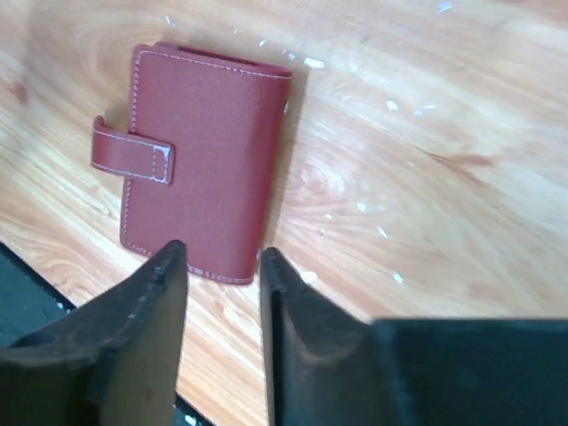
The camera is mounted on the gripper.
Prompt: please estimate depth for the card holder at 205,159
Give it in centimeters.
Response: Roughly 21.0 centimeters.

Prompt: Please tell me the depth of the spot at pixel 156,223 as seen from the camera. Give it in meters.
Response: The depth is 0.229 meters.

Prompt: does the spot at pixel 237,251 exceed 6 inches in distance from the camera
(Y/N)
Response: Y

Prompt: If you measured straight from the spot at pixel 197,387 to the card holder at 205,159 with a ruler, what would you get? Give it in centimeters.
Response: That's roughly 14.7 centimeters.

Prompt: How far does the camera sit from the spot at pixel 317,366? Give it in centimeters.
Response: Maybe 4.3 centimeters.

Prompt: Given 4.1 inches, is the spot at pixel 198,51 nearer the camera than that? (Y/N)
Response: N

